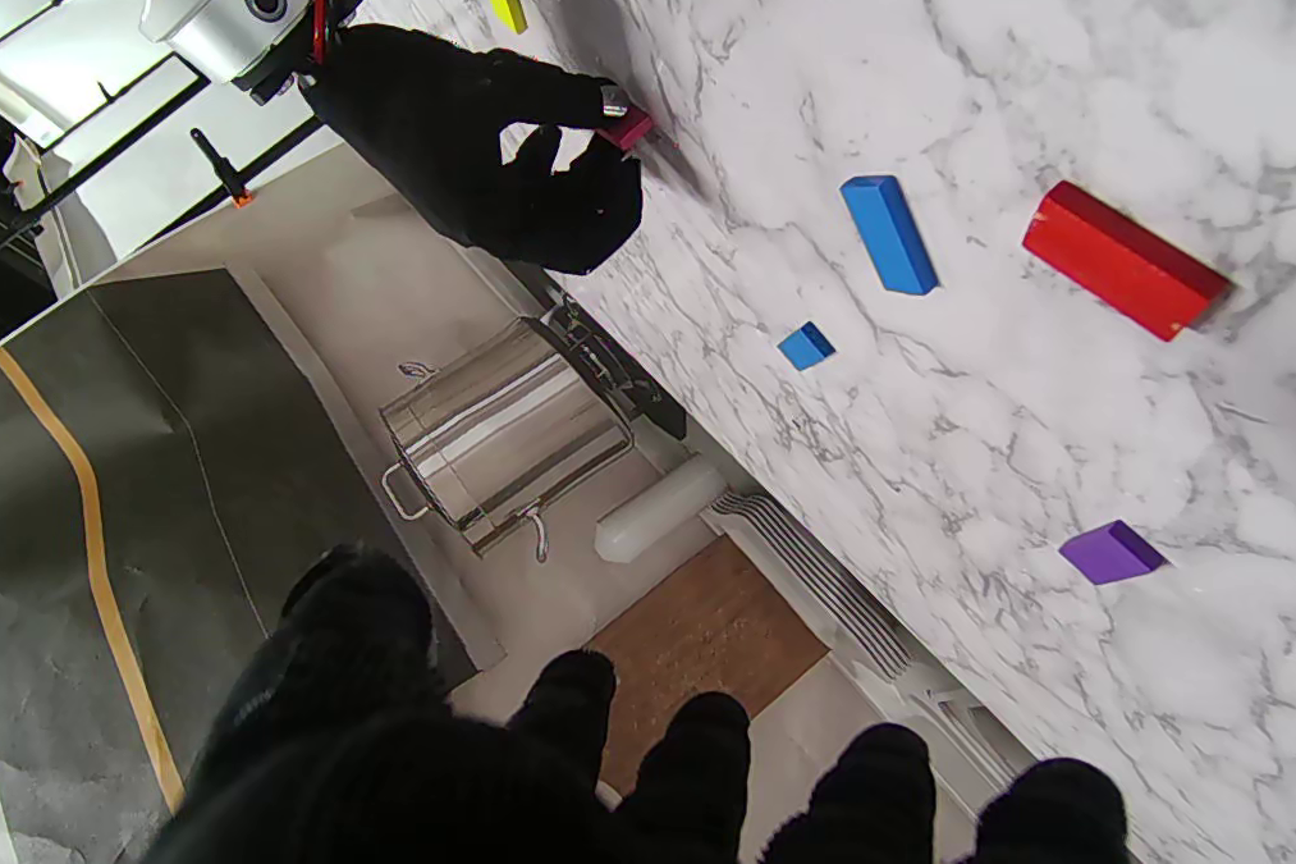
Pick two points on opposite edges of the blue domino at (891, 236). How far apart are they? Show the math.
Actual size ~ 4.5 cm
Edges: (864, 177), (917, 293)
Size in pixels = sqrt((917 - 864)**2 + (293 - 177)**2) = 128 px
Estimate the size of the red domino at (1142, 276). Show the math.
Actual size ~ 4.3 cm
Edges: (1037, 211), (1201, 313)
Size in pixels = sqrt((1201 - 1037)**2 + (313 - 211)**2) = 193 px
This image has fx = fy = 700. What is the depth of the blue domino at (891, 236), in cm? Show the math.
Depth = focal length * actual size / size in pixels = 700 * 4.5 / 128 = 24.6 cm
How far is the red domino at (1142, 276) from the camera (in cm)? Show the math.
Depth = focal length * actual size / size in pixels = 700 * 4.3 / 193 = 15.6 cm
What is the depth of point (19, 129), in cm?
376.2
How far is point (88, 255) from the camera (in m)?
2.629
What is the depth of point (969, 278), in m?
0.224
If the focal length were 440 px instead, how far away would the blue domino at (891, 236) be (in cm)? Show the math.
Depth = focal length * actual size / size in pixels = 440 * 4.5 / 128 = 15.5 cm
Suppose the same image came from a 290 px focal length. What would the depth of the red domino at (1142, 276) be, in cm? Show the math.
Depth = focal length * actual size / size in pixels = 290 * 4.3 / 193 = 6.5 cm
